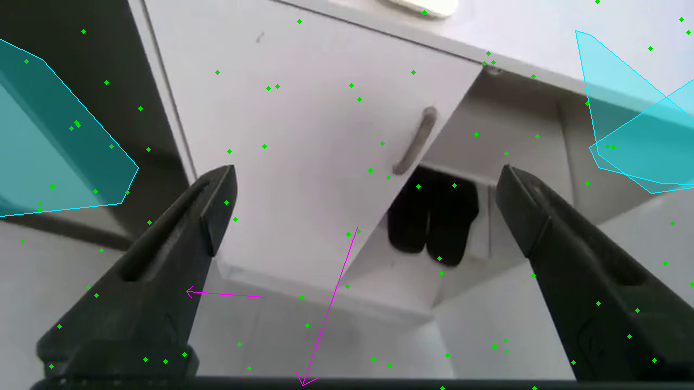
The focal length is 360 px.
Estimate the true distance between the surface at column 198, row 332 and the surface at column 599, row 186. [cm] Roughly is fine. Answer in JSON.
{"answer_cm": 81}
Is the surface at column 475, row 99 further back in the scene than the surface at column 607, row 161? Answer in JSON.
{"answer": true}
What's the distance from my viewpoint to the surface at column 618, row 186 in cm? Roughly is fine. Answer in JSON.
{"answer_cm": 42}
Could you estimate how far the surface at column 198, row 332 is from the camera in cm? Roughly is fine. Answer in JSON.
{"answer_cm": 80}
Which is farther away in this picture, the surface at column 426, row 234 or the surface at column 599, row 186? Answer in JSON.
{"answer": "surface at column 426, row 234"}
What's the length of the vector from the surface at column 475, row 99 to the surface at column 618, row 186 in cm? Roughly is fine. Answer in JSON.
{"answer_cm": 22}
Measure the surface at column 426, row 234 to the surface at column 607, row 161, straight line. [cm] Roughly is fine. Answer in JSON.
{"answer_cm": 30}
